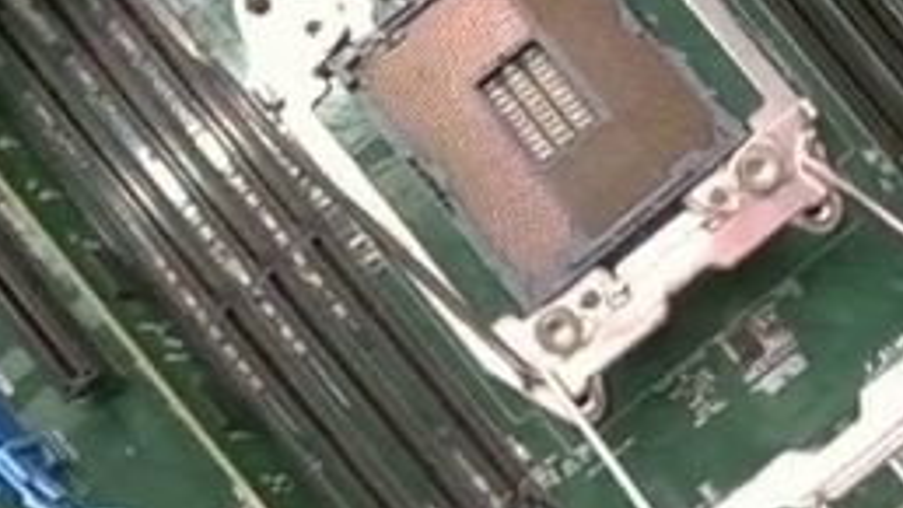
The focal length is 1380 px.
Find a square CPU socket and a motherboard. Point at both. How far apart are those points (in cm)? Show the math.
Square CPU socket: at (558, 127), depth ≈ 25.4 cm
Motherboard: at (239, 246), depth ≈ 25.1 cm
Gap in the image plane ≈ 6.2 cm
Depth gap = 25.4 − 25.1 = 0.3 cm
Distance = √(gap in the image plane² + depth gap²) = √(6.2² + 0.3²) = 6.2 cm
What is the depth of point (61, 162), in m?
0.253
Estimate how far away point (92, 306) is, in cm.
25.1
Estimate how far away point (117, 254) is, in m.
0.249
